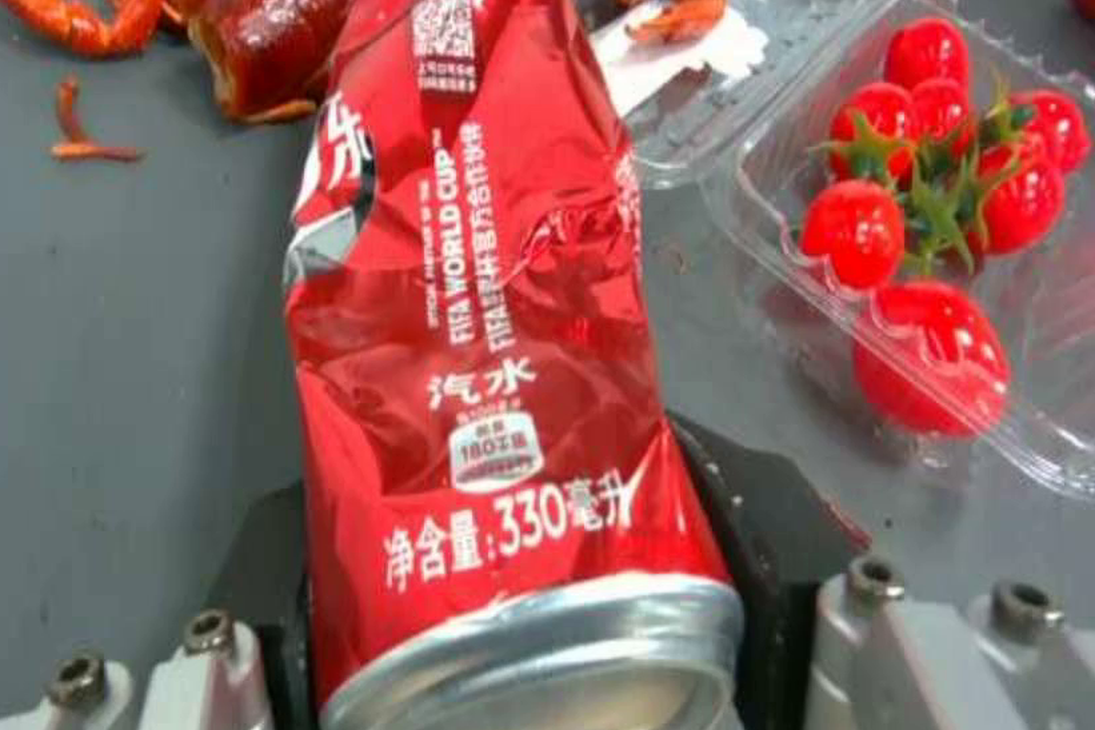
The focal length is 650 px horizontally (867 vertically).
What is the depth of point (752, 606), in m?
0.089
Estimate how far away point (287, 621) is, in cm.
8.7
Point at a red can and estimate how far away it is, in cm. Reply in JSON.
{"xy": [530, 609], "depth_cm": 7.8}
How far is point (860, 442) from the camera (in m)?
0.167
